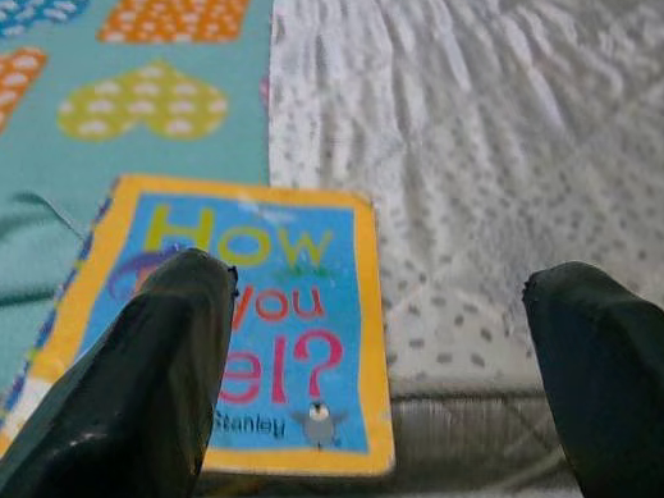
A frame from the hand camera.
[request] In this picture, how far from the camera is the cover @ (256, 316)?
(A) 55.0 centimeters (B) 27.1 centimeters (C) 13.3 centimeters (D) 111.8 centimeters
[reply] B
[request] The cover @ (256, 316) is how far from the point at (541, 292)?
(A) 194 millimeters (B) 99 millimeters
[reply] A
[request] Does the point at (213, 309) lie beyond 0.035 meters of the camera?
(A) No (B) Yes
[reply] B
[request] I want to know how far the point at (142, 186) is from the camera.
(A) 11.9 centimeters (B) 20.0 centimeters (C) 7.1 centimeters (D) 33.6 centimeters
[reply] D
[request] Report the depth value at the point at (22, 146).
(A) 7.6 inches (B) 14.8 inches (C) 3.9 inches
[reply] B
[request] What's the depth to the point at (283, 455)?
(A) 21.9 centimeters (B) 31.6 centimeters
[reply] A
